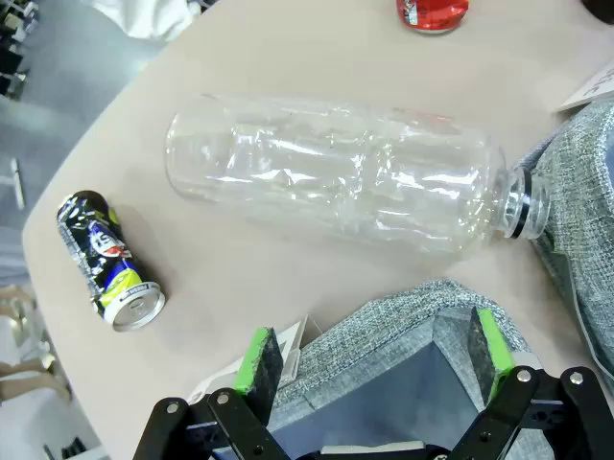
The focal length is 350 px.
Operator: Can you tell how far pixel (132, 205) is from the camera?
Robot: 31.2 cm
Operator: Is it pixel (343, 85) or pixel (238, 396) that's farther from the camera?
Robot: Pixel (343, 85)
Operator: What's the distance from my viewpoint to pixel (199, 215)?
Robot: 28.7 cm
